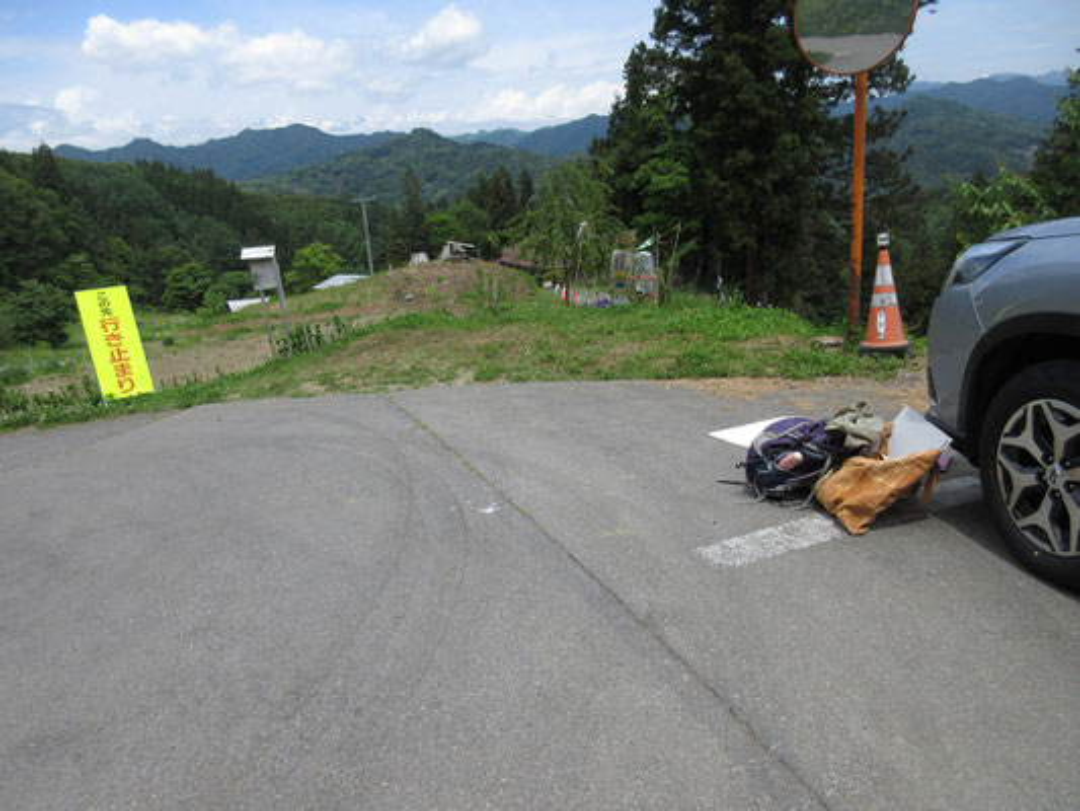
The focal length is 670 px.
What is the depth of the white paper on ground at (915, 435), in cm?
367.0
